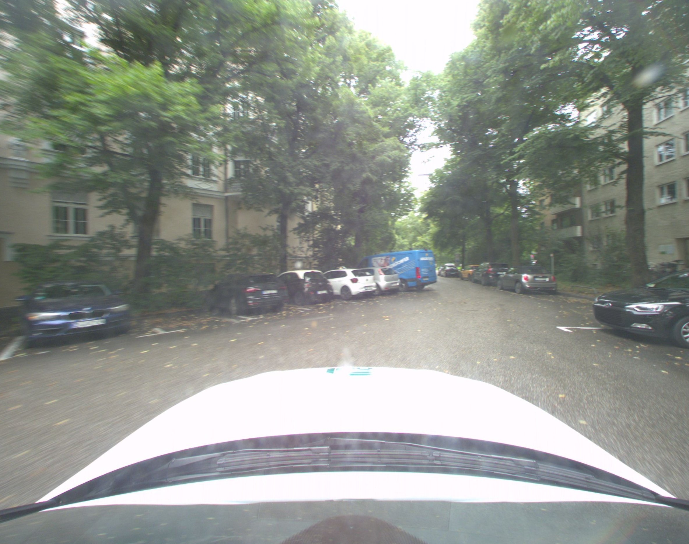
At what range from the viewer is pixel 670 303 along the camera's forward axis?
527cm

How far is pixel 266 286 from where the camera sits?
9500 millimetres

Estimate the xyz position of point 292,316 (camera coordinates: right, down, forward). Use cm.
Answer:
(-159, 132, 862)

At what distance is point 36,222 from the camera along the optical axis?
13164mm

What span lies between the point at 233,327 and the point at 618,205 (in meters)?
15.9

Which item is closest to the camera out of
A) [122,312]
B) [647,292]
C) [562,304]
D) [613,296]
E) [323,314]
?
[647,292]

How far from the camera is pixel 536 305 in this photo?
1025 centimetres

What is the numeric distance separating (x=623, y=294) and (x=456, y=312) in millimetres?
3860

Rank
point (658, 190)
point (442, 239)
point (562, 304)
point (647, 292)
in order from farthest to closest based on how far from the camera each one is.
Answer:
point (442, 239), point (658, 190), point (562, 304), point (647, 292)

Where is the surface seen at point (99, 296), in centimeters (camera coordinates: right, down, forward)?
(-590, 57, 686)

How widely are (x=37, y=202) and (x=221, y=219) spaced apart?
847 centimetres

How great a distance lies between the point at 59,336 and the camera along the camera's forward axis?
6094mm

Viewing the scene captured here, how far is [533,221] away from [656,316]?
29.2 metres

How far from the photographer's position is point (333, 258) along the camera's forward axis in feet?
61.3

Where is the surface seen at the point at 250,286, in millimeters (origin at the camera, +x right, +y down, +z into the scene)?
(-3100, 449, 9320)

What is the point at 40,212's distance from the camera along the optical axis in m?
13.3

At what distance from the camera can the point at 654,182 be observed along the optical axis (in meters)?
19.3

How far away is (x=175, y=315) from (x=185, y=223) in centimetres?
904

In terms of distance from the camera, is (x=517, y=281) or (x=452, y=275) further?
(x=452, y=275)

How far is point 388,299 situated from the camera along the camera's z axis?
12.6 metres

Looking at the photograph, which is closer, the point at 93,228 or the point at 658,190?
the point at 93,228

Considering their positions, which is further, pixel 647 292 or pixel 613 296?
pixel 613 296

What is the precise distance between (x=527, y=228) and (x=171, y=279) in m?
35.5
